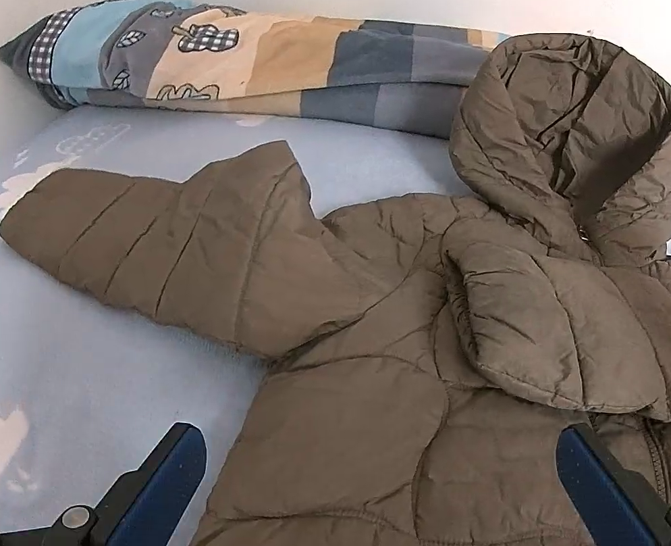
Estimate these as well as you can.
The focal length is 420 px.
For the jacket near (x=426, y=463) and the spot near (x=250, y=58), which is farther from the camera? the spot near (x=250, y=58)
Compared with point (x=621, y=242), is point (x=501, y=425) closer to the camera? yes
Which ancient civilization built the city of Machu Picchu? The Inca built Machu Picchu in the 15th century.
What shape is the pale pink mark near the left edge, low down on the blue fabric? Roughly a heart shape
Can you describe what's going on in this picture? A brown quilted jacket with a hood is spread out on a light blue printed fabric surface, with one sleeve stretched to the left and the other folded across its front. Behind it lies a long bundle of colourful patchwork-style fabric against a pale wall. Two dark gripper fingers reach in from the bottom corners.
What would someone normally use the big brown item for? It is worn over other clothes to keep a person warm in cold weather.
